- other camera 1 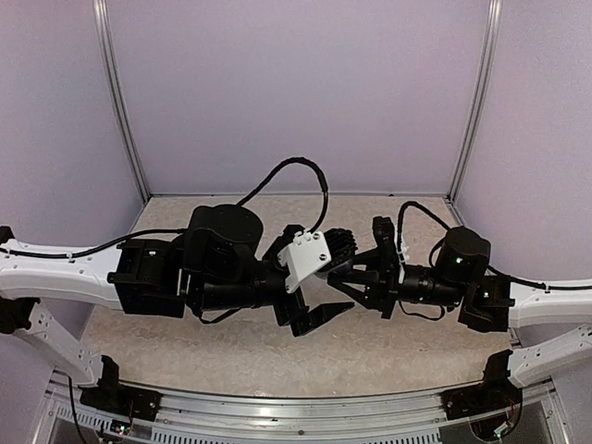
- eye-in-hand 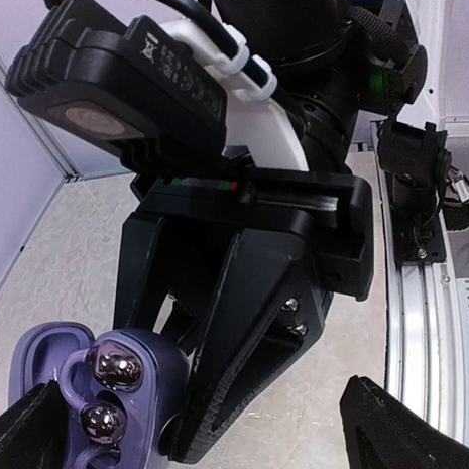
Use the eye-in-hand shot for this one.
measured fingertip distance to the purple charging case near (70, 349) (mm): 42
